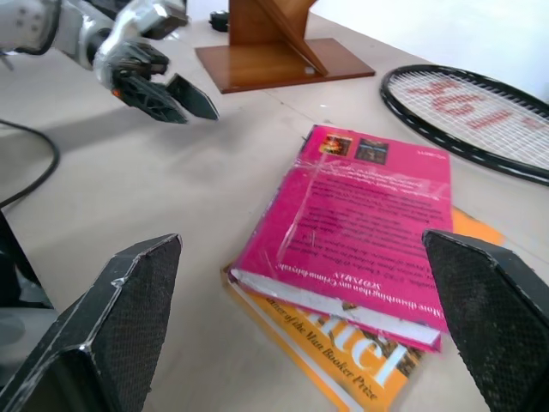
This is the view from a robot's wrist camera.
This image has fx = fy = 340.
Which is farther out, the point at column 356, row 372 or the point at column 516, row 106?
A. the point at column 356, row 372
B. the point at column 516, row 106
B
Identify the one closer to the camera: the point at column 407, row 367 or the point at column 365, row 115.
A. the point at column 407, row 367
B. the point at column 365, row 115
A
Measured from the camera, is the point at column 515, row 362 farther than the point at column 127, row 147?
A. No
B. Yes
A
How far off is the point at column 515, row 362 from the point at column 184, row 19?
A. 37.7cm
B. 26.1cm
A
If I'm looking through this camera, how far away is the point at column 184, row 19?
A. 8.8cm
B. 17.3cm
C. 33.9cm
C
